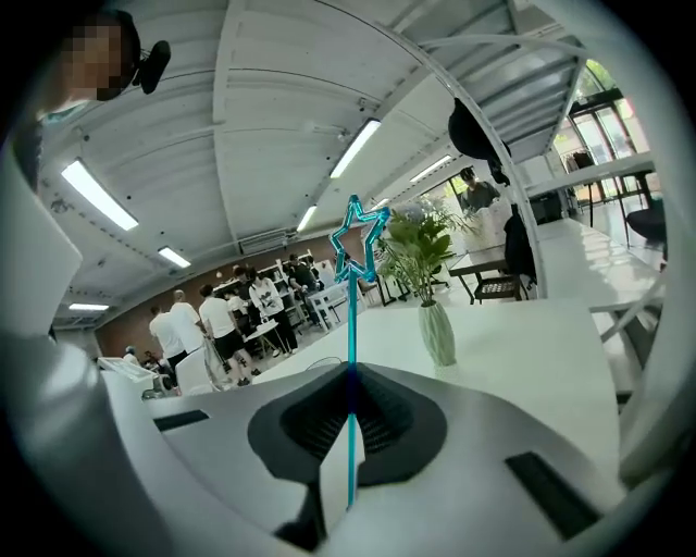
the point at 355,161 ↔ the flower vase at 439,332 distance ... 12.8 feet.
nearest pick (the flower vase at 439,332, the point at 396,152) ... The flower vase at 439,332.
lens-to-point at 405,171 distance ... 13.0 feet.
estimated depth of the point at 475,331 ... 1.1 feet.
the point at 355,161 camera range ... 10.3 feet.
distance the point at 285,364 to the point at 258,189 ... 10.8 feet.
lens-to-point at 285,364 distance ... 1.9 feet.
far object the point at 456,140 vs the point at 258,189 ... The point at 258,189.
